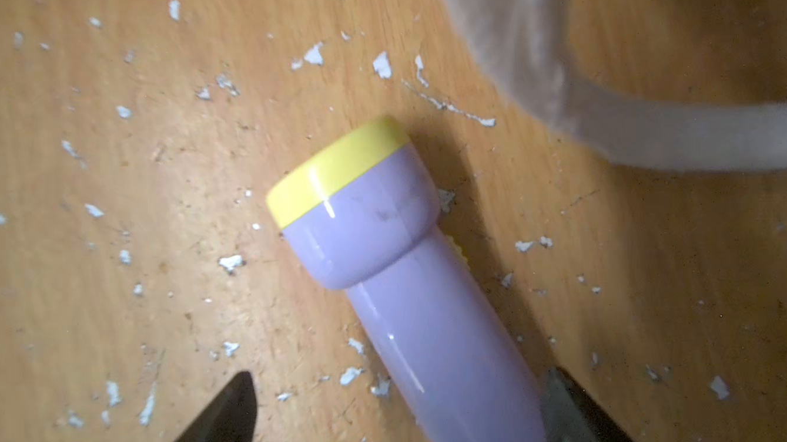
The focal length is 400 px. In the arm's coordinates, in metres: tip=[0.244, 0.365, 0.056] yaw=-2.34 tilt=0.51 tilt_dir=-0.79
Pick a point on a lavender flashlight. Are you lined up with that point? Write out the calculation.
Lavender flashlight: at (404, 294)
Spot straight below the gripper: (400, 371)
Gap right in the image ≈ 0.000 m
Gap up in the image ≈ 0.020 m
Image right, in the arm's axes = (cos(yaw), sin(yaw)) = (cos(-2.34), sin(-2.34)) = (-0.696, -0.718)
Image up, in the arm's axes = (-sin(yaw), cos(yaw)) = (0.718, -0.696)
Move = gap right × image right + gap up × image up = 0.000 × (-0.696, -0.718) + 0.020 × (0.718, -0.696) = (0.014, -0.014) m
New position = tip + move = (0.244, 0.365) + (0.014, -0.014) = (0.258, 0.351) m
Distance to move = √(0.014² + (-0.014)²) = 0.01980 m
Lined up (within 0.02 m)? 0.01980 < 0.02, so yes
